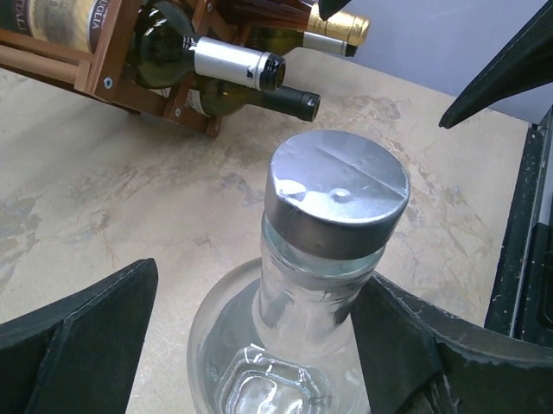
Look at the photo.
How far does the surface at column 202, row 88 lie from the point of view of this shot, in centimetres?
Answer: 37.7 cm, roughly.
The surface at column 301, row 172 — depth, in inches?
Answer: 3.3 in from the camera.
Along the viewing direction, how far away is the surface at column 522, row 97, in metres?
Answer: I'd say 0.577 m.
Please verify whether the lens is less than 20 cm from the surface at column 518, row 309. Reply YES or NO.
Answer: NO
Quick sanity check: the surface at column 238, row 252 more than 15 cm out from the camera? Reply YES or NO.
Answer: YES
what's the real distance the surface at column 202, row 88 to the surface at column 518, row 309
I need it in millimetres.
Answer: 366 mm or so.
